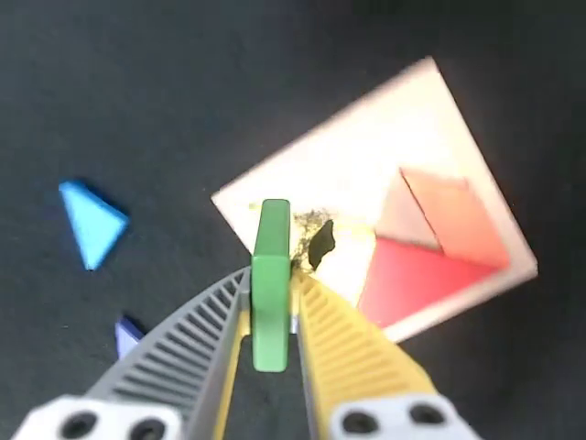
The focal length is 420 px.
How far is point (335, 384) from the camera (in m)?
0.086
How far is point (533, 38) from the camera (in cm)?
17.6
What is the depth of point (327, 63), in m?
0.183
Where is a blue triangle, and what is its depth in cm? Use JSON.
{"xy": [98, 224], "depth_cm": 21.3}
